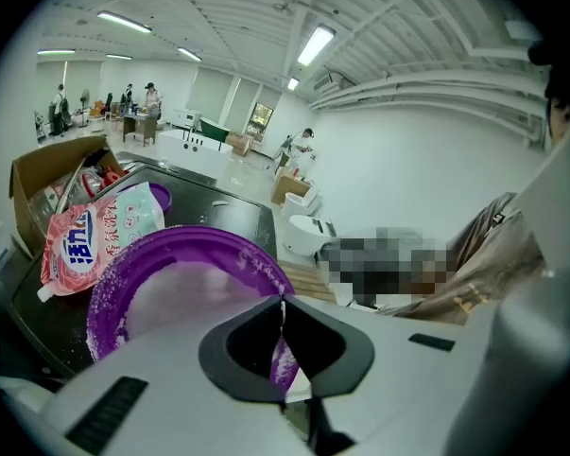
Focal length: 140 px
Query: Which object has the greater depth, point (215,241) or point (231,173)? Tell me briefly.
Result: point (231,173)
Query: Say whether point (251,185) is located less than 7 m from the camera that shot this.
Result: Yes
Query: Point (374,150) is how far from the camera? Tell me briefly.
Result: 1.68 m from the camera.
